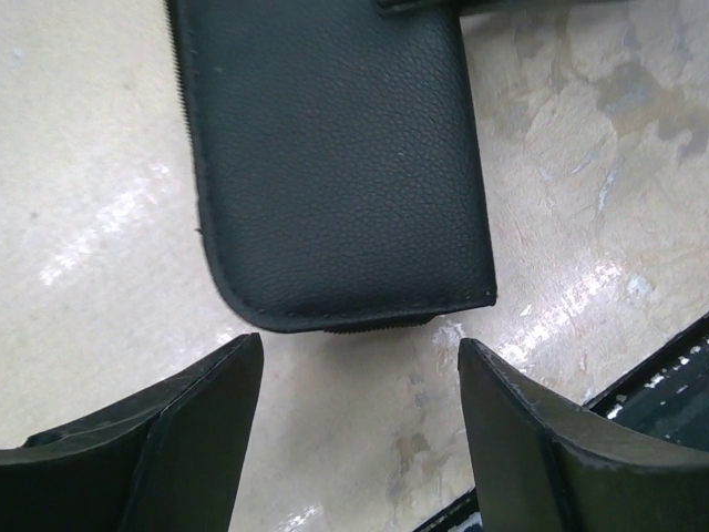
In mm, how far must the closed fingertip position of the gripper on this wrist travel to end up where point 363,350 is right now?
34

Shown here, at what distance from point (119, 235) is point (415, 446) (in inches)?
5.50

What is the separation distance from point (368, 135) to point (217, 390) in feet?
0.276

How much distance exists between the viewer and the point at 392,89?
14.4 cm

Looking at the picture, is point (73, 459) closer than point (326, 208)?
Yes

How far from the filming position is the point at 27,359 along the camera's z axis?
0.190 m

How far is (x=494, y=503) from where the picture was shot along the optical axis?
3.98 inches

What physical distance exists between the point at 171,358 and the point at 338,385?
6.5cm

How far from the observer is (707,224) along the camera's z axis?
0.174m

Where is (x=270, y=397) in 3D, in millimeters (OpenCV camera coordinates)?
(-32, 50, 184)

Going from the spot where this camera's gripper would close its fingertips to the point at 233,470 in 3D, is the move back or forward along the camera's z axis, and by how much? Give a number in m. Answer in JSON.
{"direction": "back", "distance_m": 0.026}

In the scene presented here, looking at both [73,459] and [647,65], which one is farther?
[647,65]

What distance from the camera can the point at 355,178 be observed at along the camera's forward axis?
14.5 centimetres

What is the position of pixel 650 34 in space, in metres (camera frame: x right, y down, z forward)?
(0.115, -0.090, 0.177)

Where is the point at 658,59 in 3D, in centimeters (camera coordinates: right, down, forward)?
(11.8, -8.0, 17.7)

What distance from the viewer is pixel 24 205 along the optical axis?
19.1cm

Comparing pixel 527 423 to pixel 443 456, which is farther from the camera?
pixel 443 456

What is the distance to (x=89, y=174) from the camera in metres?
0.189

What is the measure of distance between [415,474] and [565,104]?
0.153 m

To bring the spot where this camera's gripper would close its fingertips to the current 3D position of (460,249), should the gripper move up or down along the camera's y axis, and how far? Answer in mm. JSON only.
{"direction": "up", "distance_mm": 30}

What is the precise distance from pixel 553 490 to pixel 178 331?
0.153 m

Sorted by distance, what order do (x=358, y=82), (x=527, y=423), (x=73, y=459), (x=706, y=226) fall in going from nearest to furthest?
(x=73, y=459) → (x=527, y=423) → (x=358, y=82) → (x=706, y=226)

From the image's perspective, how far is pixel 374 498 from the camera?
18.0 centimetres

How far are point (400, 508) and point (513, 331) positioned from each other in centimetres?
8.0

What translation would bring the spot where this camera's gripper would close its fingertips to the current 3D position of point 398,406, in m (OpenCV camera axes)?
(0.015, 0.028, 0.032)

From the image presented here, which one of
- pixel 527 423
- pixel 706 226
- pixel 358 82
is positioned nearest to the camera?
pixel 527 423

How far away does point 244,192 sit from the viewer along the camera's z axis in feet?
0.486
